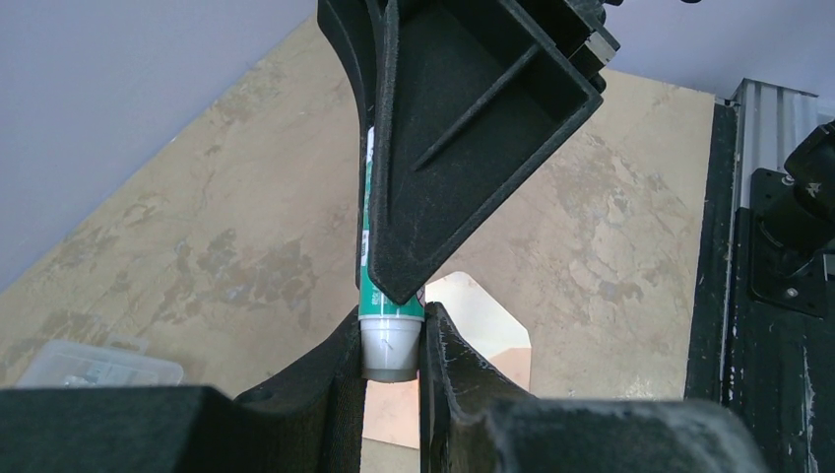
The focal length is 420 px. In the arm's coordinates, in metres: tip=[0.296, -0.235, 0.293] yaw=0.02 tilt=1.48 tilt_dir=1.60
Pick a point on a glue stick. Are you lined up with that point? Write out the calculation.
Glue stick: at (390, 320)
Where the gripper would land if lowered straight down: (401, 309)
Offset right in the image ≈ 0.001 m
Offset up in the image ≈ -0.018 m
Image right, in the arm's axes = (cos(yaw), sin(yaw)) = (cos(0.02), sin(0.02)) = (1.000, 0.020)
Image up, in the arm's axes = (-sin(yaw), cos(yaw)) = (-0.020, 1.000)
Move = offset right × image right + offset up × image up = 0.001 × (1.000, 0.020) + (-0.018) × (-0.020, 1.000) = (0.001, -0.018) m
Target = tip + move = (0.296, -0.235) + (0.001, -0.018) = (0.297, -0.253) m
Length of the move = √(0.001² + (-0.018)²) = 0.018 m
Lined up (within 0.02 m)? 0.018 < 0.02, so yes
